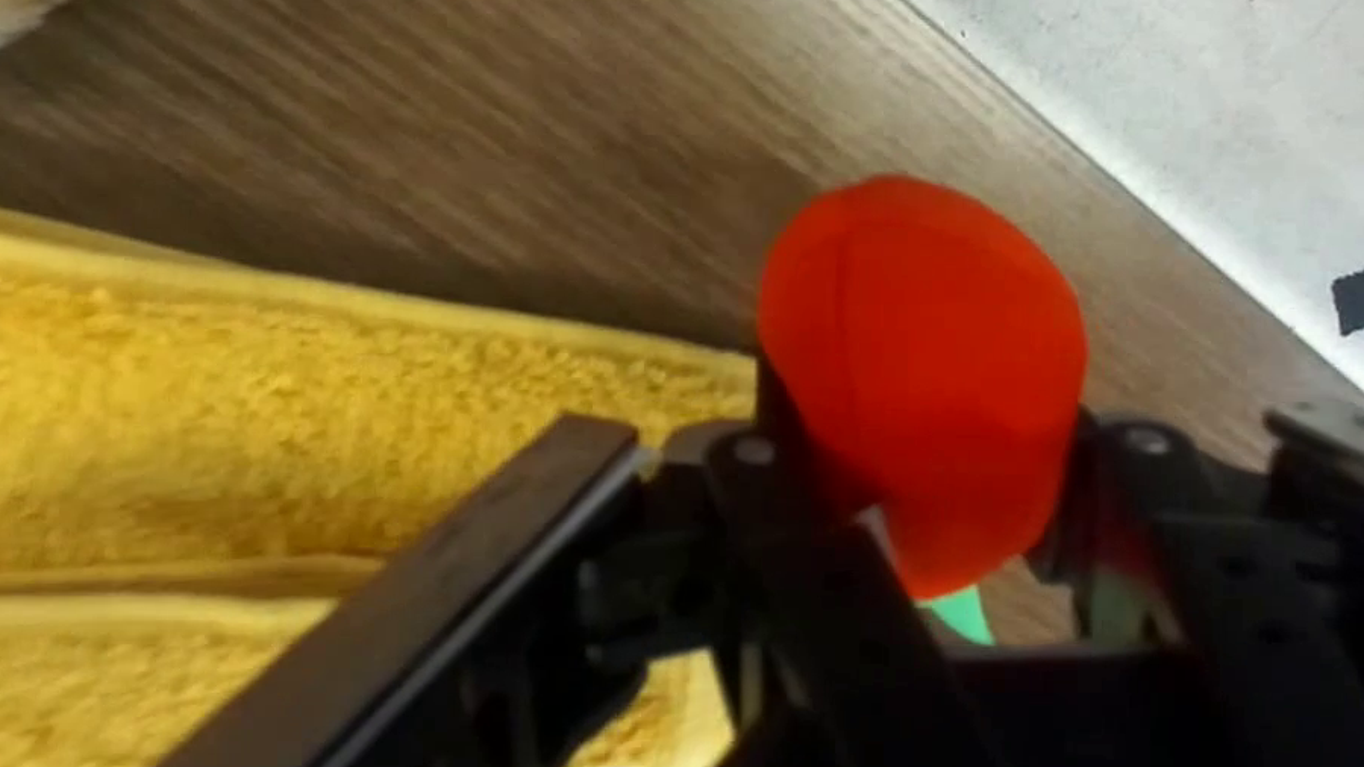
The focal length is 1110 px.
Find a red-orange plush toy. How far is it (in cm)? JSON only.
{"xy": [925, 329], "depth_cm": 13.7}
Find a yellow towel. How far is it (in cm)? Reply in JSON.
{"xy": [149, 406], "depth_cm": 17.2}
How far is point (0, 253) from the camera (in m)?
0.157
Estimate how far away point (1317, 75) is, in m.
0.985
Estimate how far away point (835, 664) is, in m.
0.086
